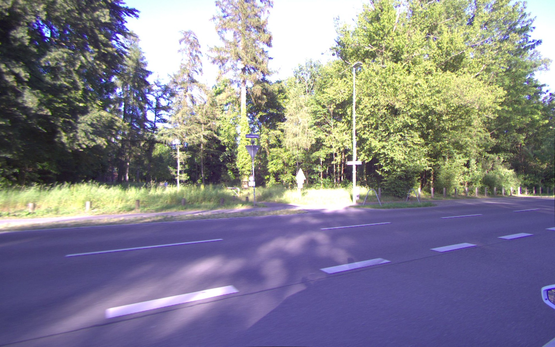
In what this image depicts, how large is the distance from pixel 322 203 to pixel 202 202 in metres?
7.04

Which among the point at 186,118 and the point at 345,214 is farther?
the point at 186,118

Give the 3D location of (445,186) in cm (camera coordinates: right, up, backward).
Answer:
(1550, -96, -2660)

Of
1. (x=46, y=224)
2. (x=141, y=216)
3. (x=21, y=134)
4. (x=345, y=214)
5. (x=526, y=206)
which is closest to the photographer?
(x=46, y=224)

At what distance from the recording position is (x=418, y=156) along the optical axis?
2067 centimetres

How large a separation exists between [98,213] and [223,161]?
4979 cm

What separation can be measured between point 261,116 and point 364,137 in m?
26.6

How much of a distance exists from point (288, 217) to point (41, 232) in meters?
6.87

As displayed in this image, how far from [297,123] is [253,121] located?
18.0m

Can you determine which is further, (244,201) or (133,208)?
(244,201)

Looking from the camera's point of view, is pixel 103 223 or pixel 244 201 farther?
pixel 244 201

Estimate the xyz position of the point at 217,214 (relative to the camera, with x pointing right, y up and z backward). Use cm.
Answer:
(-233, -142, -1071)

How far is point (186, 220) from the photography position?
29.9 ft

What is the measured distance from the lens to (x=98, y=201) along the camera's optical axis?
41.0 feet

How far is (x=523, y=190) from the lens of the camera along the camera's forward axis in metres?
32.0

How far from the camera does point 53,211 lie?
11.1 meters

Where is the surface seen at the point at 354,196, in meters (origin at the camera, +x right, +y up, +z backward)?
(5.16, -1.40, -19.71)

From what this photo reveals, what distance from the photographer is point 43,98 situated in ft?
45.1

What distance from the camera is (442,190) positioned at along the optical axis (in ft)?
78.7

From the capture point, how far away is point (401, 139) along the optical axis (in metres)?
21.0

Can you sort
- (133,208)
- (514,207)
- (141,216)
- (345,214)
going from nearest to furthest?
1. (141,216)
2. (345,214)
3. (133,208)
4. (514,207)

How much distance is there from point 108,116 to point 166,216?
31.1 feet

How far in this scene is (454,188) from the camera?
24783mm
